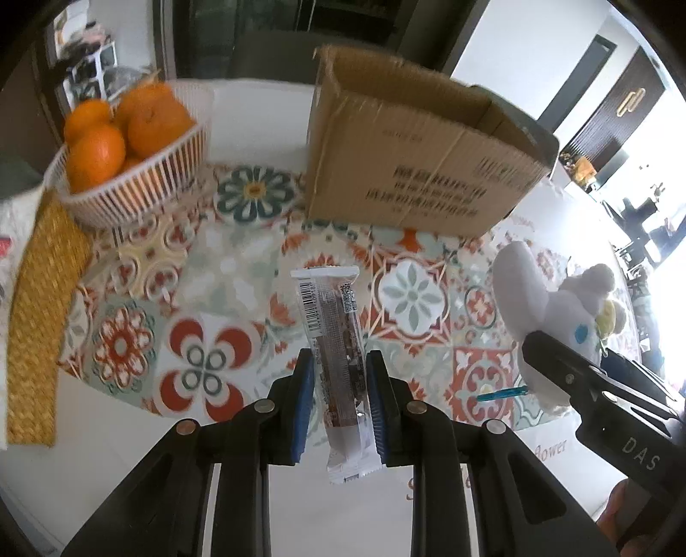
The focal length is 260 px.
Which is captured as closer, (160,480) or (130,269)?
(160,480)

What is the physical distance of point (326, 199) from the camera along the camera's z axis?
23.9 cm

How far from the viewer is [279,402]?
0.279 ft

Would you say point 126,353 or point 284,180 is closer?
point 126,353

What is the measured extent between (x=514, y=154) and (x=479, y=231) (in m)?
0.134

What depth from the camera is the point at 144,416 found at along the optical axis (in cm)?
16.3

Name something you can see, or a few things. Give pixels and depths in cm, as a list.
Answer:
- snack packet [338,364]: 11.4 cm

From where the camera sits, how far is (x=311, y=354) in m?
0.116

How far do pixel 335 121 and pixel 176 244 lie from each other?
0.194m

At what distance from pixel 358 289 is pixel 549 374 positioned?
0.602 ft

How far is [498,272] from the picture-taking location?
12.2cm

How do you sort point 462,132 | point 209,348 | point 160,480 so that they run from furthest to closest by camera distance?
point 209,348 → point 462,132 → point 160,480

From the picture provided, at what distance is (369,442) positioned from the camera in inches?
4.59

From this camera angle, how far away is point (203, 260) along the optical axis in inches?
9.11

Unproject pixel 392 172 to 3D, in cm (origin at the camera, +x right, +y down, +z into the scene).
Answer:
(4.5, -10.2, 20.8)

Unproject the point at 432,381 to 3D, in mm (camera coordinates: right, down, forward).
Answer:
(89, 86, 232)

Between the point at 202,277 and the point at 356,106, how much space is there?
0.196 metres

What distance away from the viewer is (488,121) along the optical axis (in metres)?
0.260
